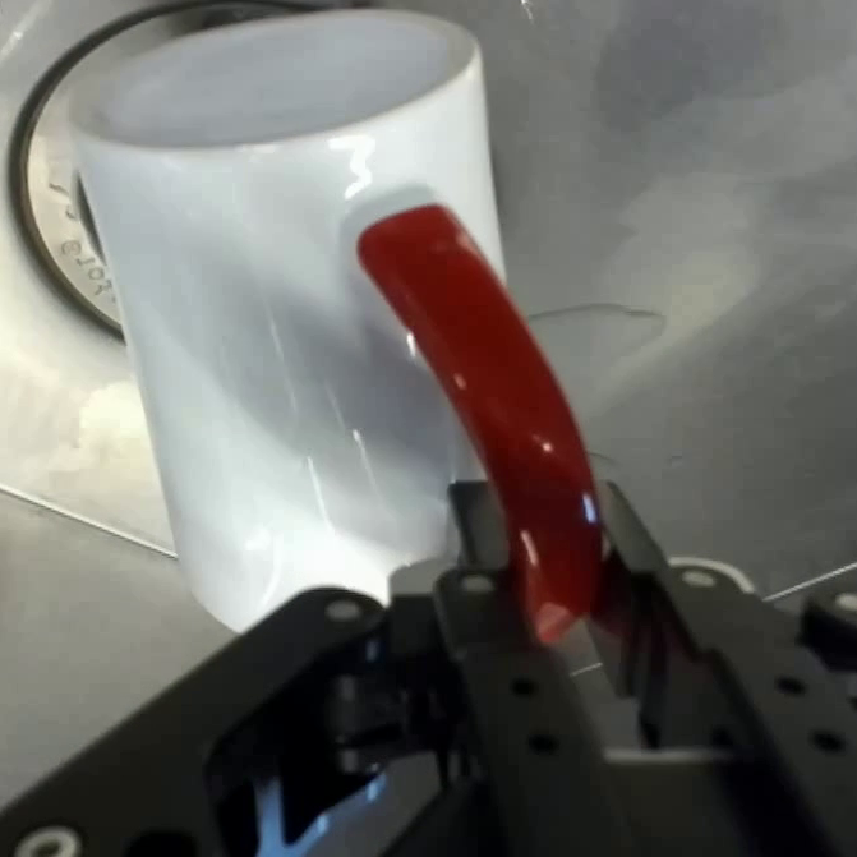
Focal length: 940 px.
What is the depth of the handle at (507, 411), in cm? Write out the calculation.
True span ≈ 1.5 cm
Opposite edges: (468, 430), (559, 387)
Span in pixels = √((559 − 468)² + (430 − 387)²) = 101 px
Depth = focal length × true span / span in pixels = 940 × 1.5 / 101 = 14.0 cm
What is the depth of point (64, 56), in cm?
19.5
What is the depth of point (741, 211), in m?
0.230
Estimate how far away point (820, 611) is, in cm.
11.9
